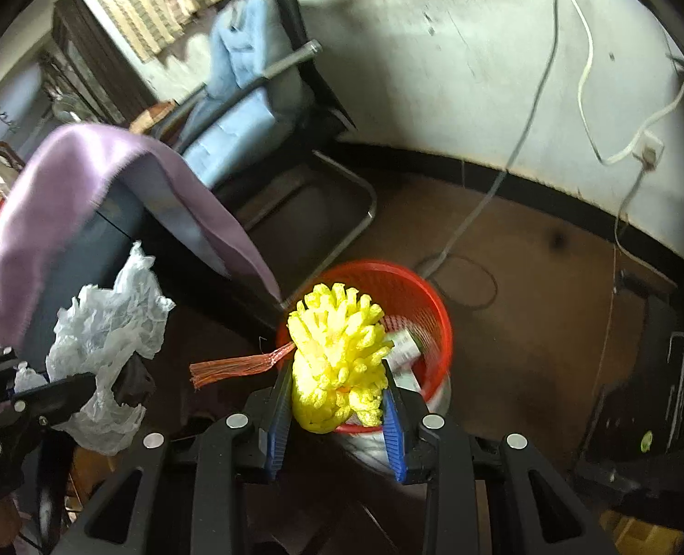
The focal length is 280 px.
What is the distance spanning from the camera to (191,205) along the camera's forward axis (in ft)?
0.68

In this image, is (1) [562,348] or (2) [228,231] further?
(1) [562,348]

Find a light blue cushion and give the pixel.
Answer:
[238, 113]

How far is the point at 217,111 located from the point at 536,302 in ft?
2.86

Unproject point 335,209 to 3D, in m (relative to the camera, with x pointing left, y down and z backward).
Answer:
(0.023, -0.258, -1.054)

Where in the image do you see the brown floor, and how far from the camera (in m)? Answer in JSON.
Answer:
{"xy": [533, 268], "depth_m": 0.696}

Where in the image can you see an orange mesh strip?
(238,365)

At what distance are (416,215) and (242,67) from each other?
731mm

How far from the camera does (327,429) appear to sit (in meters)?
0.09

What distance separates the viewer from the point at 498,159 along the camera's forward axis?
0.73 m

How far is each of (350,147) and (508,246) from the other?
2.332 ft

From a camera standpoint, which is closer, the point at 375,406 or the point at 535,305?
the point at 375,406

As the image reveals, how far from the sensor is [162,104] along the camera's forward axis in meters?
1.19

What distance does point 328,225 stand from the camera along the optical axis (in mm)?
1024

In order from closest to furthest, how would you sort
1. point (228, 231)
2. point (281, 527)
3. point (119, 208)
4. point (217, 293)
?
point (119, 208)
point (228, 231)
point (217, 293)
point (281, 527)

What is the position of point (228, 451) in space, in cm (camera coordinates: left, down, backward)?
(3.0, 4.5, -6.0)

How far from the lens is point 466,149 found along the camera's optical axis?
0.77 m

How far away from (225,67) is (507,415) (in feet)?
4.04

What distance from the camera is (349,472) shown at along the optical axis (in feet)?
1.97

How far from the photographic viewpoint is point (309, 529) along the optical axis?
1.762ft
